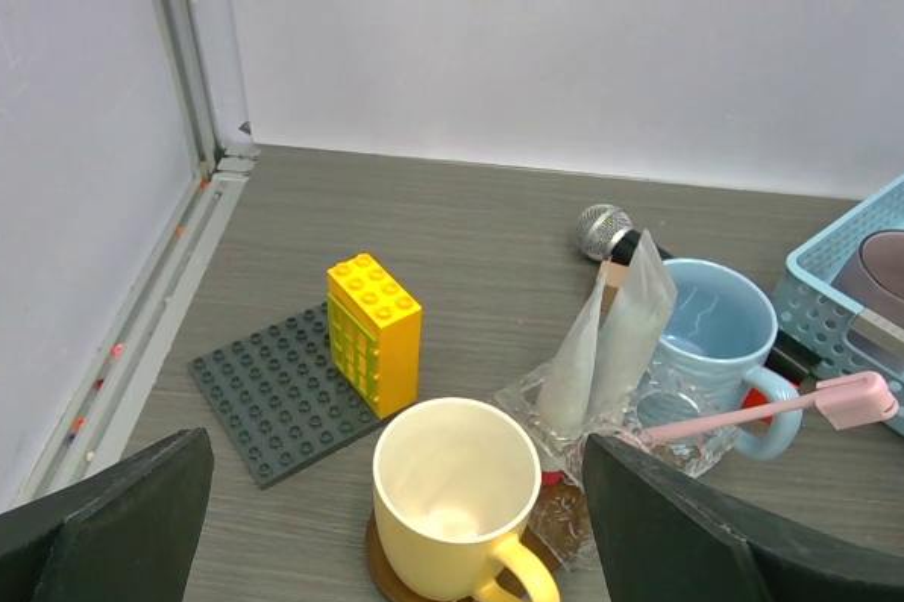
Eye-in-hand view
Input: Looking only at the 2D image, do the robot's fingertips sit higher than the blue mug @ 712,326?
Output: No.
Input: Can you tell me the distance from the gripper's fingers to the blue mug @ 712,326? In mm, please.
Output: 383 mm.
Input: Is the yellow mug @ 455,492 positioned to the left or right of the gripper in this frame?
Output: Right.
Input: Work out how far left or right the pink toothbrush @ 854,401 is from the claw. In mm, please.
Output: Right 204 mm.
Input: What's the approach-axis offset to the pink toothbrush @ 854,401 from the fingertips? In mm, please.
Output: 92 mm.
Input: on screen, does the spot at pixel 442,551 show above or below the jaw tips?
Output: Below.
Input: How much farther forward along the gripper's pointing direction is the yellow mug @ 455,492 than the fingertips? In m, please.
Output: 0.110 m.
